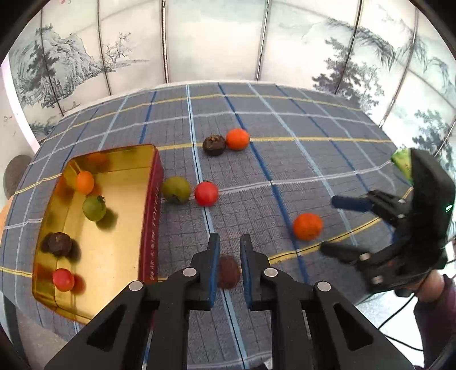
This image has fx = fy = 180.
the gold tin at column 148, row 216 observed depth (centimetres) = 16.9
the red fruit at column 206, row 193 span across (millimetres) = 32
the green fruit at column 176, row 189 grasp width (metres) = 0.039
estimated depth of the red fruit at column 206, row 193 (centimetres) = 21.3
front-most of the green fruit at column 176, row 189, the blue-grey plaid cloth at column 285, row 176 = green fruit
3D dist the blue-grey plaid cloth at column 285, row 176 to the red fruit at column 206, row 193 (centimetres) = 13.4
